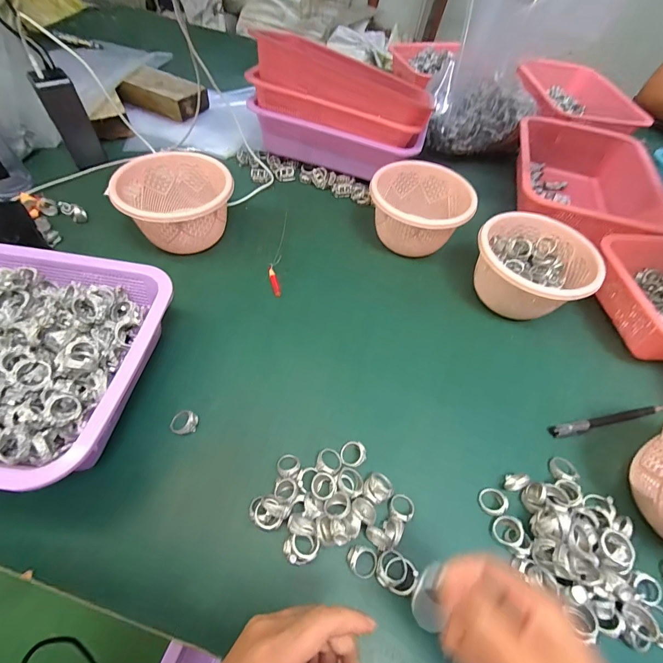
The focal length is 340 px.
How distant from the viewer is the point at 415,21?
5.388 ft

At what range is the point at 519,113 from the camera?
68.3 centimetres

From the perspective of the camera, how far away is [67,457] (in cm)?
24.9

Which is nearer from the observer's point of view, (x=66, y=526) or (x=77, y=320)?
(x=66, y=526)

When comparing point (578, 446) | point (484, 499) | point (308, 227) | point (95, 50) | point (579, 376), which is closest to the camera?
point (484, 499)

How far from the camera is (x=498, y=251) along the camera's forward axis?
0.471 m

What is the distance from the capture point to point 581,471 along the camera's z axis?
0.347 meters

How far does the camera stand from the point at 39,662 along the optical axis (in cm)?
72.8

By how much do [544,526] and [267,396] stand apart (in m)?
0.283

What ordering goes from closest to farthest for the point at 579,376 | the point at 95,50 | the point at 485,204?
the point at 579,376 → the point at 485,204 → the point at 95,50

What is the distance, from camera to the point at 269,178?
0.610 m

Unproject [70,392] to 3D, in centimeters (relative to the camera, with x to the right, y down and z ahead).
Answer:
(-22.4, 5.2, 29.0)

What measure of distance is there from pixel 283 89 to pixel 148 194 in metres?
0.285

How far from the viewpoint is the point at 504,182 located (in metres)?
0.730

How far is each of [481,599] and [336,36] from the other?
1980 mm

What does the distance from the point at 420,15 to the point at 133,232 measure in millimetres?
1909

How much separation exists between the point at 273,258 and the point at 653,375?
0.533 m

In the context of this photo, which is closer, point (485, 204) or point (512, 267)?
point (512, 267)

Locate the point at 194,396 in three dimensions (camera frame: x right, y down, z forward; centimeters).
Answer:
(-14.7, 7.0, 36.2)

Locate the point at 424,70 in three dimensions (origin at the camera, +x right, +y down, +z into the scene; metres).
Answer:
(0.232, -0.653, 0.846)

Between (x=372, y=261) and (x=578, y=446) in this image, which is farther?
(x=372, y=261)

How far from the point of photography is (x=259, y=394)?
14.51 inches

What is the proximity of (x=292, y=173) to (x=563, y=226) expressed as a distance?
44.3cm
